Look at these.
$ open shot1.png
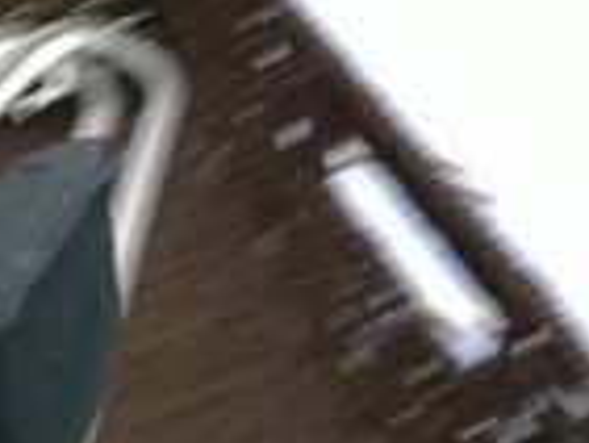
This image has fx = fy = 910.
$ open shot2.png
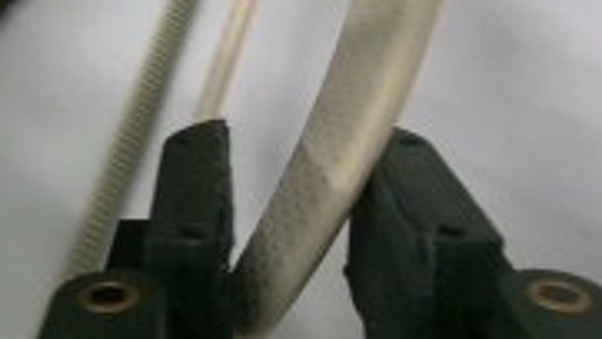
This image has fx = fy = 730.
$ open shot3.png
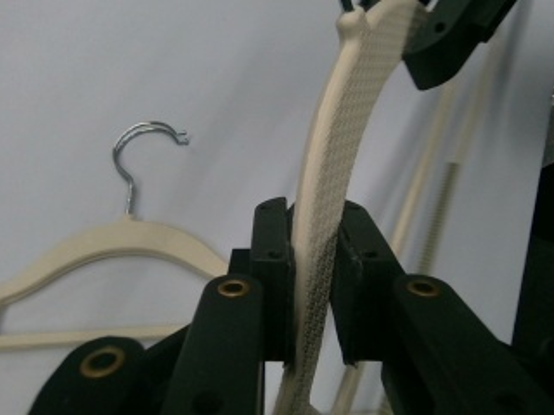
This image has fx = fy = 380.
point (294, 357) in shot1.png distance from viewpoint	31.5 cm
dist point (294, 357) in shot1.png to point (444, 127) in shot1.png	14.4 cm
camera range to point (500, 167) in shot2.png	14.4 cm
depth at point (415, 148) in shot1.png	22.3 cm
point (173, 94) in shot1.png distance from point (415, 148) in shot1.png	18.1 cm
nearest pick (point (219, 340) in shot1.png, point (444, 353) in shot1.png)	Point (444, 353) in shot1.png
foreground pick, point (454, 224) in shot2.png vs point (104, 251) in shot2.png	Point (454, 224) in shot2.png
